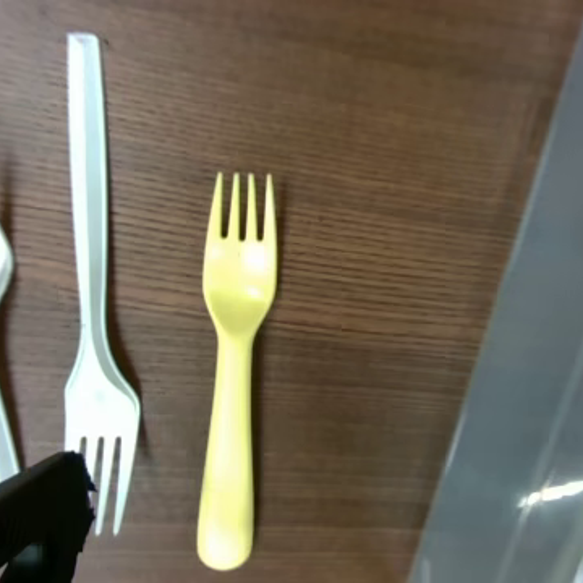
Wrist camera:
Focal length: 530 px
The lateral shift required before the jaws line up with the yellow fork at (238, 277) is 3.6 cm to the left.
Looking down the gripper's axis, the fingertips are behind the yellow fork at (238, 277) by 9.7 cm.
